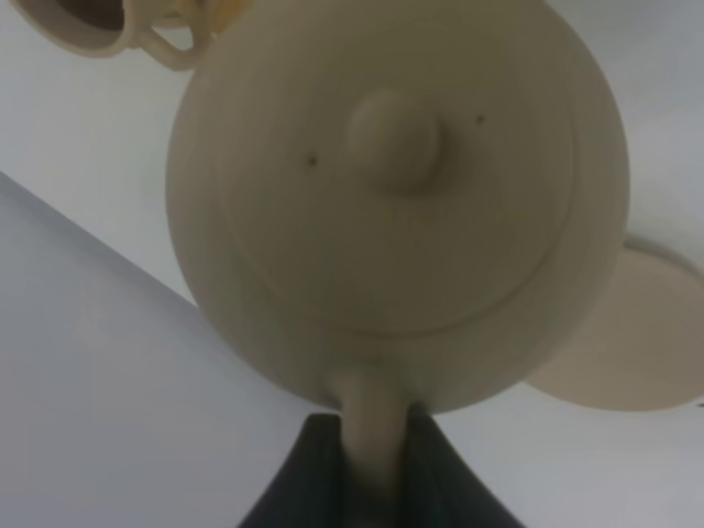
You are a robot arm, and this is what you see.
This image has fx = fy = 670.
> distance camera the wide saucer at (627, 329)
That's 27.2 centimetres.
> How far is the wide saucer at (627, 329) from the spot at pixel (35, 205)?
Roughly 30.8 centimetres.
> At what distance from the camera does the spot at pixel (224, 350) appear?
Roughly 39.6 centimetres.
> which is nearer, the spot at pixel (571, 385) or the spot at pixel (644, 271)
It looks like the spot at pixel (644, 271) is nearer.
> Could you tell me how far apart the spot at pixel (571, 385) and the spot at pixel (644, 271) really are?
Somewhere around 7.1 centimetres.
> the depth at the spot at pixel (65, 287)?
I'd estimate 37.7 centimetres.
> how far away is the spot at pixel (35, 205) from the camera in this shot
Close to 37.3 centimetres.
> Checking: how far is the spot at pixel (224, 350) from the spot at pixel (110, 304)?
My estimate is 7.0 centimetres.
